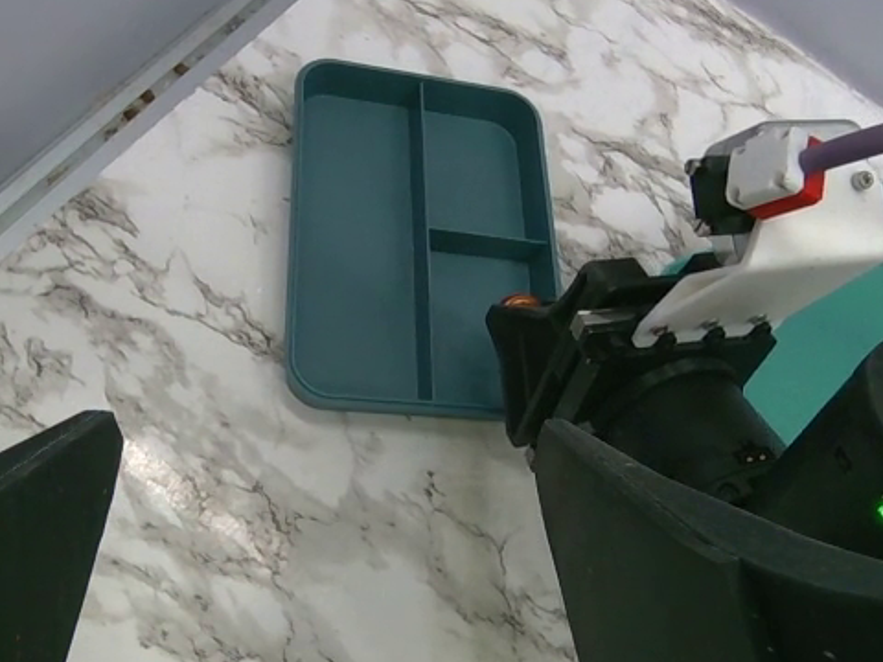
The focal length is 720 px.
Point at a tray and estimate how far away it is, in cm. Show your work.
Location: (422, 197)
Edges: (291, 234), (552, 246)
Size in the image = sqrt((552 - 291)^2 + (246 - 234)^2) = 261 px
True size ≈ 15.4 cm
Distance from the camera = focal length * true size / size in the image = 720 * 15.4 / 261 = 42.5 cm
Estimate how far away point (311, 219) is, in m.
0.422
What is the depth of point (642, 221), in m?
0.481
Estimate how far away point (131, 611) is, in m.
0.328
